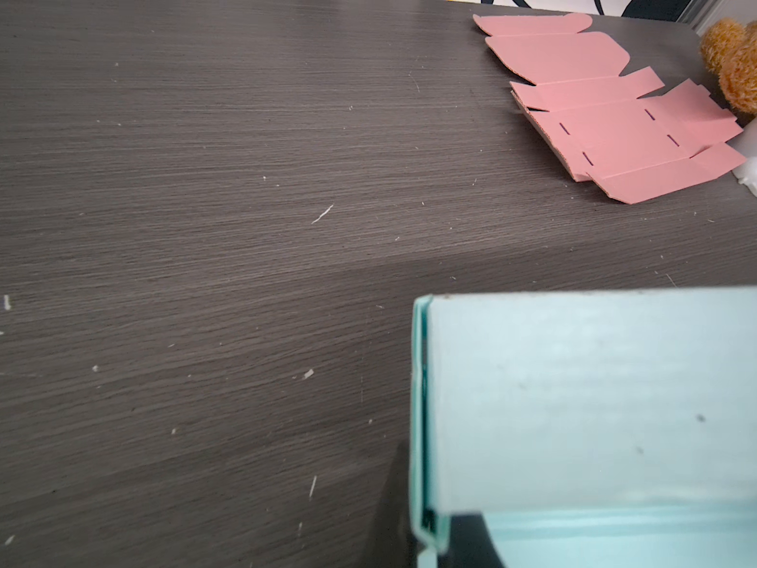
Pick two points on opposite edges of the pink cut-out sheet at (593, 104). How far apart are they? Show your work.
Real size: about 30.5 cm
Opposite edges: (487, 38), (713, 179)
Size in pixels = sqrt((713 - 487)^2 + (179 - 38)^2) = 266 px
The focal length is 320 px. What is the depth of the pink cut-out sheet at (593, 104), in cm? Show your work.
Distance = focal length * real size / size in pixels = 320 * 30.5 / 266 = 36.7 cm
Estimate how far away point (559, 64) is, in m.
0.42
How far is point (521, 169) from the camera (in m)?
0.32
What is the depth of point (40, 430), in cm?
16.7
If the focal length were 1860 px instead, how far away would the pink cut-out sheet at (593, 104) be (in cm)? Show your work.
Distance = focal length * real size / size in pixels = 1860 * 30.5 / 266 = 213.3 cm
